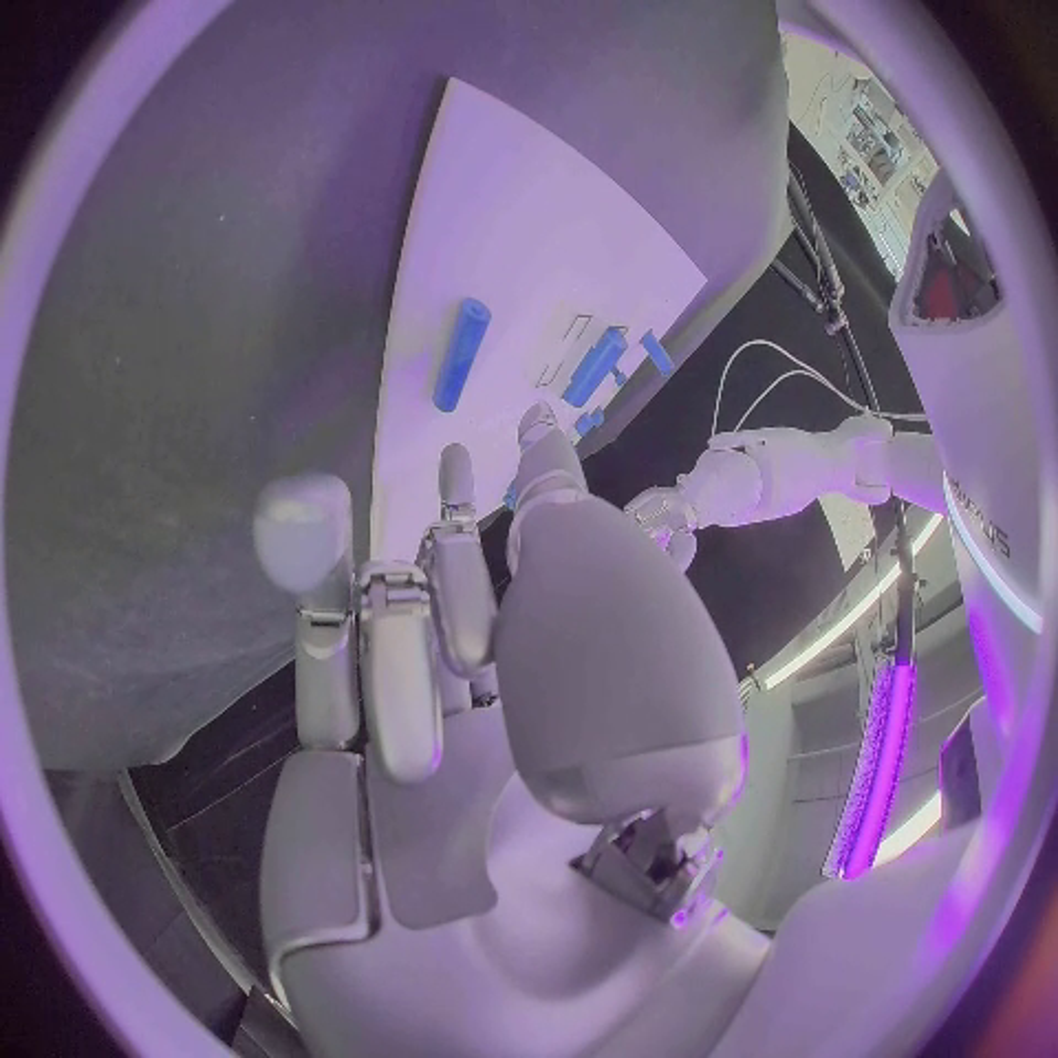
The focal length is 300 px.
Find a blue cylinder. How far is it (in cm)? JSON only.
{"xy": [472, 320], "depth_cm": 11.4}
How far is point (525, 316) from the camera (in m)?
0.153
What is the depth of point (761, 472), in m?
0.332
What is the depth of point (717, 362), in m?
0.608
